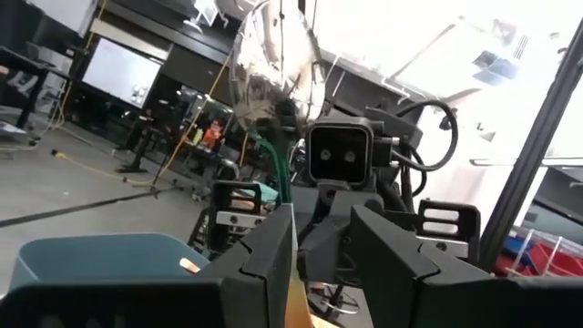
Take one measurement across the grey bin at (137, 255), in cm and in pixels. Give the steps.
Actual size ≈ 27.3 cm
Opposite edges: (16, 264), (196, 252)
Apparent size = sqrt((196 - 16)^2 + (264 - 252)^2) = 180 px
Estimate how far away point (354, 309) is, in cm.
251.9
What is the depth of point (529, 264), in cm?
375.7
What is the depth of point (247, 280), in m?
0.055
